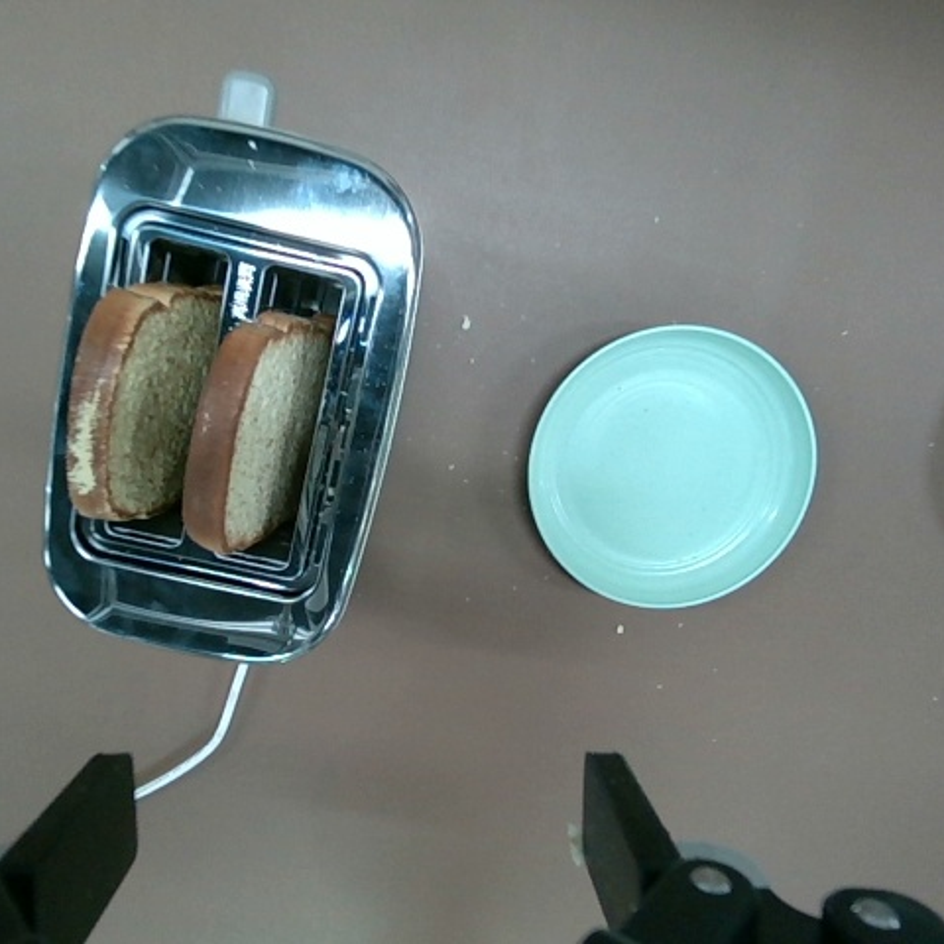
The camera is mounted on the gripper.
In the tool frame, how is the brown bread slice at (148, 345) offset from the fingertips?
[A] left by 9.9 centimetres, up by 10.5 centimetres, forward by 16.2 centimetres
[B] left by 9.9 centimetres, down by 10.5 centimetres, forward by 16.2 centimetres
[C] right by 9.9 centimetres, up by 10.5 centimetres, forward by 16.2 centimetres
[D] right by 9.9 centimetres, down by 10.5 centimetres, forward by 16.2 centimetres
A

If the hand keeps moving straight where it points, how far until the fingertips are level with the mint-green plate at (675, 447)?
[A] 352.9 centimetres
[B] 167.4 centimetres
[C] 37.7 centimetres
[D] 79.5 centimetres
C

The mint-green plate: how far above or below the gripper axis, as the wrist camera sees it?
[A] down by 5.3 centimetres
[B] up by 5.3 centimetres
B

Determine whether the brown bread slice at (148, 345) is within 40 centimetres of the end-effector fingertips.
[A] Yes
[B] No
A

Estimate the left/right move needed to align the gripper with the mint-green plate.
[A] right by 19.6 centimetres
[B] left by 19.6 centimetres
A

